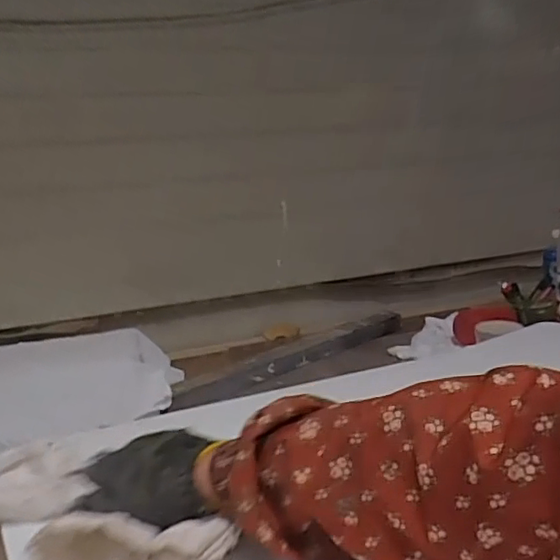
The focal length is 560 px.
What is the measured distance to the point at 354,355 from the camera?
3.973 feet

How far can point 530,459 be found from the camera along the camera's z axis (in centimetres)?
26.1

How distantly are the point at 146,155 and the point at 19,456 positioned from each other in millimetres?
930

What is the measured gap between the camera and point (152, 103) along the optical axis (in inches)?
49.99

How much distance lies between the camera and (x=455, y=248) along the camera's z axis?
1710mm

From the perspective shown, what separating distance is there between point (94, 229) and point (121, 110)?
0.30 meters

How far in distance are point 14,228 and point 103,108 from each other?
37.2cm

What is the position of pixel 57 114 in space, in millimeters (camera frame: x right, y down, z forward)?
(-547, -406, 1382)

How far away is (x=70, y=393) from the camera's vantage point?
939mm

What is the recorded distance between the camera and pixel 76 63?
1.22 metres

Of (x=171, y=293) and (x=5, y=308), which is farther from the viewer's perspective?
(x=171, y=293)

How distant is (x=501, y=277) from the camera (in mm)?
1557

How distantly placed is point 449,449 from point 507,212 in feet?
5.12

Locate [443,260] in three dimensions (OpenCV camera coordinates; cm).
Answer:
(50.5, -6.1, 173.4)

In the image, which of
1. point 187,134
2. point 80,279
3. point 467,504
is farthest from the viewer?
point 80,279

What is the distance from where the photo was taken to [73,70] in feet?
4.05

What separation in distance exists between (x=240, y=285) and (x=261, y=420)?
1273 mm

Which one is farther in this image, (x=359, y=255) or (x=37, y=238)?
(x=359, y=255)

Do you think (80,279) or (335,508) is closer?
(335,508)

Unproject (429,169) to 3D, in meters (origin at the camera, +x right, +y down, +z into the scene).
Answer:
(0.389, -0.288, 1.464)

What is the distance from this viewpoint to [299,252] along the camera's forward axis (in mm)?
1540

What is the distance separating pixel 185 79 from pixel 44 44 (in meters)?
0.31

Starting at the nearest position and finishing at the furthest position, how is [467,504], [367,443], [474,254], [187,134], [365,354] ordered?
[467,504] < [367,443] < [365,354] < [187,134] < [474,254]
